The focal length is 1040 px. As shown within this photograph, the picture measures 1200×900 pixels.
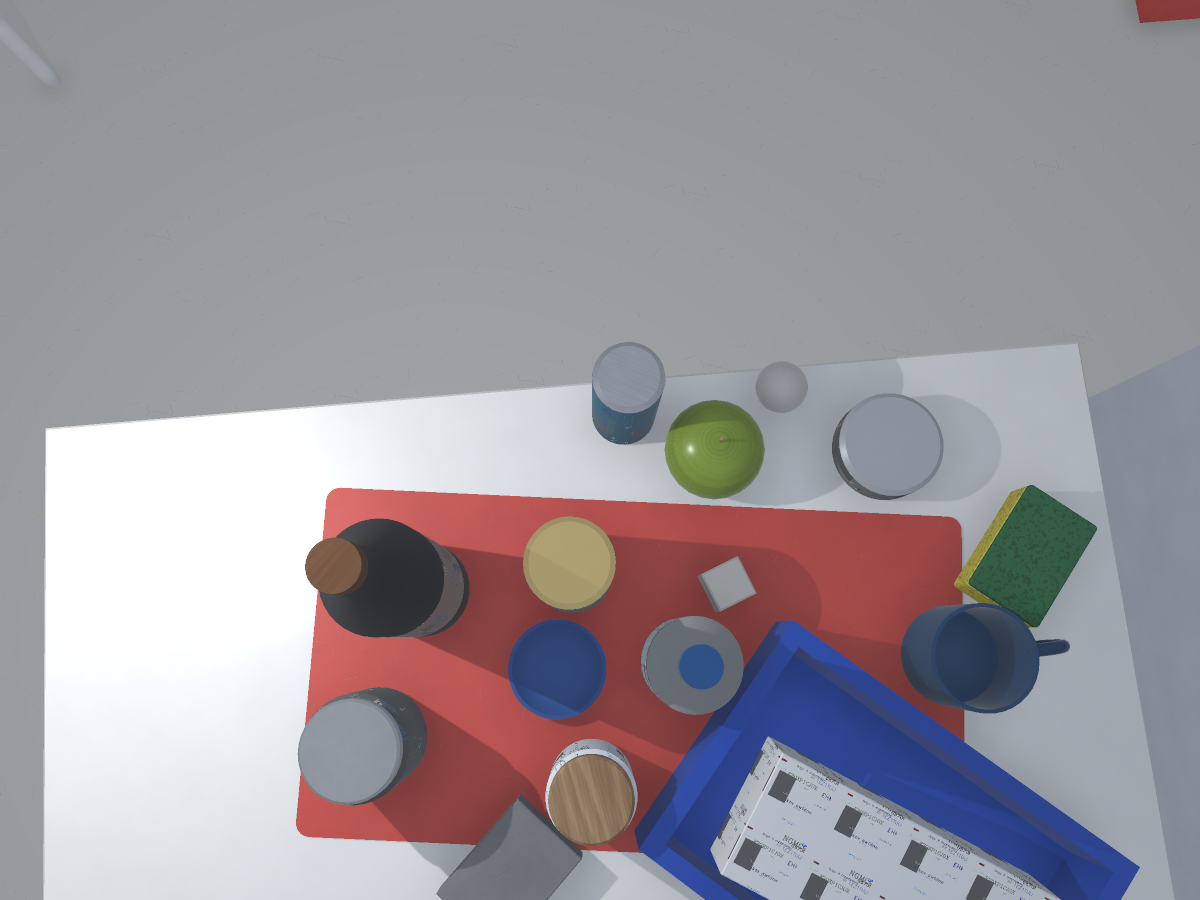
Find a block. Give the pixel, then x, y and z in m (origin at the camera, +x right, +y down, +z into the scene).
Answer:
(726,584), at (0.100, 0.106, 0.819)

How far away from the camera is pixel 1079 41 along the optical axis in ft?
6.436

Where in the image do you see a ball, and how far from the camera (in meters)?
[781, 387], 0.839 meters

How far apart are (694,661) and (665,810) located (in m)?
0.129

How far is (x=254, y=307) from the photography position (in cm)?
185.7

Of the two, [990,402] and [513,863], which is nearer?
[513,863]

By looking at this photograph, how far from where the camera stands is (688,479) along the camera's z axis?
2.665 feet

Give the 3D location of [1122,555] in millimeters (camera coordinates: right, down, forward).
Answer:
(589, 119, 1168)

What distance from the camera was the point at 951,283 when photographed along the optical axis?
187.5 centimetres

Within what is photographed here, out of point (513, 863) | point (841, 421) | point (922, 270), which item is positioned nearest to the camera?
point (513, 863)

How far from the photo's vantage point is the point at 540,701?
0.827 metres

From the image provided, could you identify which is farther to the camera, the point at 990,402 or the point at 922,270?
the point at 922,270

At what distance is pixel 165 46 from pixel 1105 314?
1.803 metres

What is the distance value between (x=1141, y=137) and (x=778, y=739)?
1.619 meters

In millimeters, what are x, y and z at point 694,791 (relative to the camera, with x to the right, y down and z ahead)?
(68, 247, 751)

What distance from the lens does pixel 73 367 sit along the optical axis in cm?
183.5

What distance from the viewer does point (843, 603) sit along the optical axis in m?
0.849

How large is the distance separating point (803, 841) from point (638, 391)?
0.333m

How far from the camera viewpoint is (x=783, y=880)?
712 millimetres
